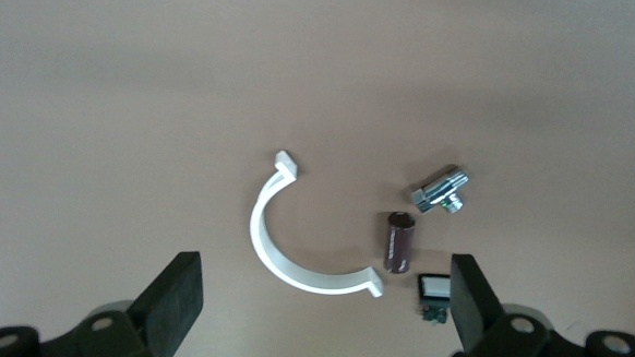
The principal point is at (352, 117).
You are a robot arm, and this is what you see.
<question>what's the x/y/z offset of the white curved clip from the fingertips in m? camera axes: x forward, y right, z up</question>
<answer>(0.318, -0.039, -0.125)</answer>
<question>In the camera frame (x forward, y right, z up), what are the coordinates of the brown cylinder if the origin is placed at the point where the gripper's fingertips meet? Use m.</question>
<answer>(0.278, 0.061, -0.050)</answer>
